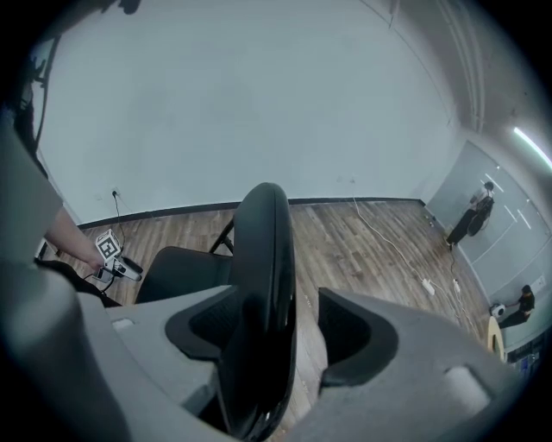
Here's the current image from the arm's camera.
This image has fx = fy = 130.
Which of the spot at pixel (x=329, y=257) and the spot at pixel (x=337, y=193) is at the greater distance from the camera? The spot at pixel (x=337, y=193)
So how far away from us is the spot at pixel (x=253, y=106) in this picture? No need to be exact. 0.69m
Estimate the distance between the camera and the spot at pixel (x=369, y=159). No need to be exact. 1.24m
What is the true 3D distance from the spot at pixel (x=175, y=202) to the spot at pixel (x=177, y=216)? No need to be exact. 0.15m
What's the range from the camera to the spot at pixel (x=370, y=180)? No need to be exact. 1.51m
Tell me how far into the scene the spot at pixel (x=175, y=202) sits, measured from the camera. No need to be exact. 1.02m
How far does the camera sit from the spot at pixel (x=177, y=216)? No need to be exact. 1.09m
